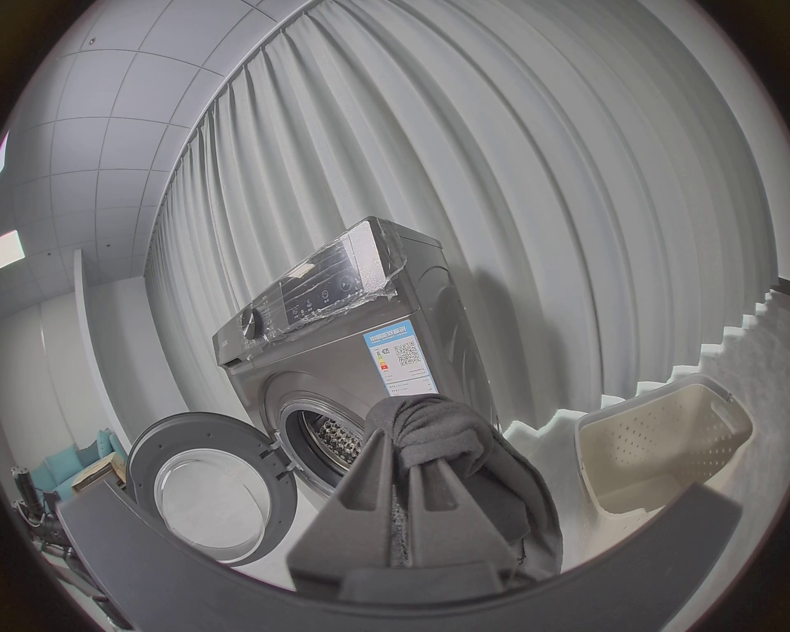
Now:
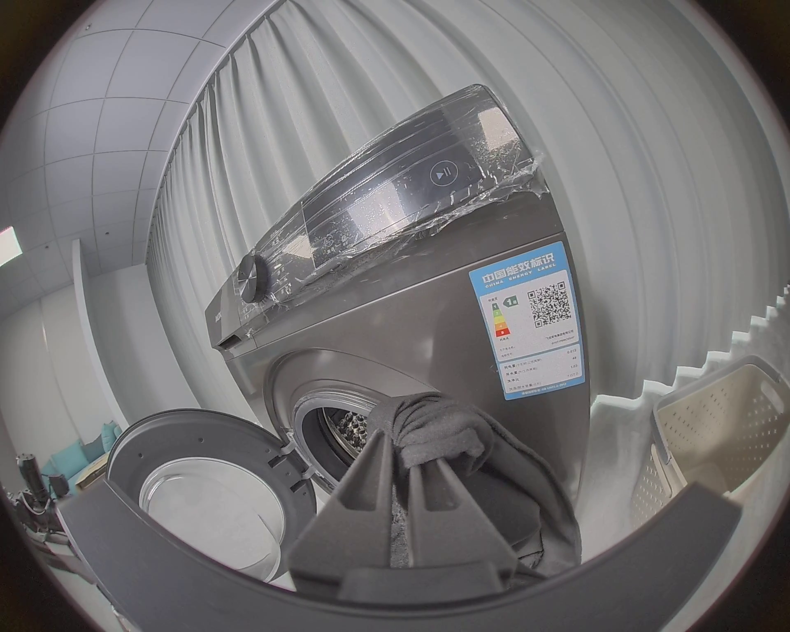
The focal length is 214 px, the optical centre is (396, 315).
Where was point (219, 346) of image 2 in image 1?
[224, 364]
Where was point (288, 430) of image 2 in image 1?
[275, 430]
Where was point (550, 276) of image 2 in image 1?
[405, 338]
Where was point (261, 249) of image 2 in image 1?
[256, 305]
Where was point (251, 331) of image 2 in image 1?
[250, 356]
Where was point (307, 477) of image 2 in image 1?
[290, 469]
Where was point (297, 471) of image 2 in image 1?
[282, 463]
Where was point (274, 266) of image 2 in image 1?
[265, 318]
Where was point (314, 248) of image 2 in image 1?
[287, 313]
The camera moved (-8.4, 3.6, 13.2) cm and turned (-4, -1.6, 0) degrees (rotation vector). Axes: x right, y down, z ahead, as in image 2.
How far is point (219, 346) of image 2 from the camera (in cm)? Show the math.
Match in image 1: (224, 364)
Lens distortion: too large to triangulate
Depth by eye ≈ 36.4 cm
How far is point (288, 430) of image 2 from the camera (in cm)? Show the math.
Match in image 1: (275, 430)
Lens distortion: too large to triangulate
Depth by eye ≈ 37.9 cm
